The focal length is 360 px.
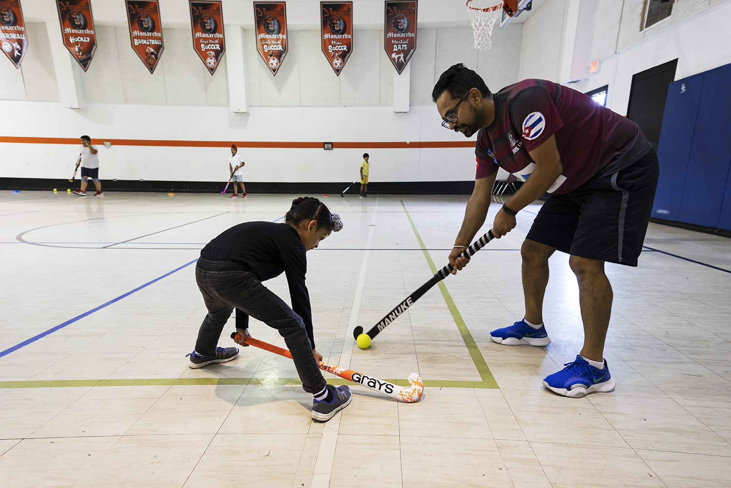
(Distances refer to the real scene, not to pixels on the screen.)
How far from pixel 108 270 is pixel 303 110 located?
11672 mm

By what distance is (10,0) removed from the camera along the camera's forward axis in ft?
41.2

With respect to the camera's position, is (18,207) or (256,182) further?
(256,182)

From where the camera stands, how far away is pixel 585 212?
6.25 ft

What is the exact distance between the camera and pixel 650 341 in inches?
96.3

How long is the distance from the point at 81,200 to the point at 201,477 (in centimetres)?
1342

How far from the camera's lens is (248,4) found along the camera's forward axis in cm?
1285

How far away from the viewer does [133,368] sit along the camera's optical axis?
211cm

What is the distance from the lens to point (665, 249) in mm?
5102

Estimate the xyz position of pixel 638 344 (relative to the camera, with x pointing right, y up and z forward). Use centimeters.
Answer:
(185, -68, 242)

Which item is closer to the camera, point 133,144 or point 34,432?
point 34,432

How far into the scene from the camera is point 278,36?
13102 millimetres

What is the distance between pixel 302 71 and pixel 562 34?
29.5 ft

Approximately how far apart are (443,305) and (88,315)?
2972mm

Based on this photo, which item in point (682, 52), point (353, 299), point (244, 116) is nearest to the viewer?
point (353, 299)

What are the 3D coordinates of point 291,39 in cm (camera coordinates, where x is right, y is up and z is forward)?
(-285, 786, 1370)

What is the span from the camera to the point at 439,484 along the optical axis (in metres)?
1.32

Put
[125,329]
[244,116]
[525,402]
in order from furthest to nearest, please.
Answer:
[244,116] > [125,329] > [525,402]

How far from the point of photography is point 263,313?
172cm

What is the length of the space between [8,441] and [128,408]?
431mm

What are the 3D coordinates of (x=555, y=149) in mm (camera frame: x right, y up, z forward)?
(939, 466, 1757)

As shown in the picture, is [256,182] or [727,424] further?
[256,182]

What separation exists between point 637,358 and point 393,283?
209 cm
